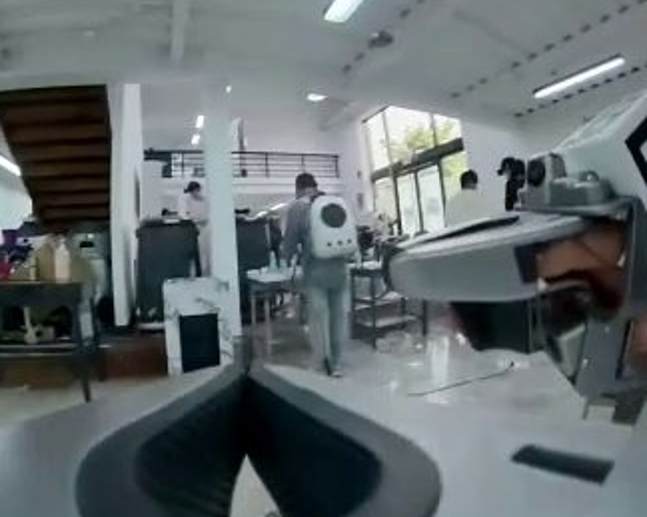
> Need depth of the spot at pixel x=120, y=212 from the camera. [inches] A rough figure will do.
Estimated at 89 in.
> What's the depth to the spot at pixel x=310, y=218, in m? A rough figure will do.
The camera is 2.10 m from the spot at pixel x=310, y=218.
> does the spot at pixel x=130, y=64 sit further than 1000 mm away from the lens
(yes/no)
Yes.
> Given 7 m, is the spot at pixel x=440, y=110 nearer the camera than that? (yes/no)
Yes.
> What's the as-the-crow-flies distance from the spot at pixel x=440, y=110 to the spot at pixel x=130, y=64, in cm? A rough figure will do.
approx 389 cm
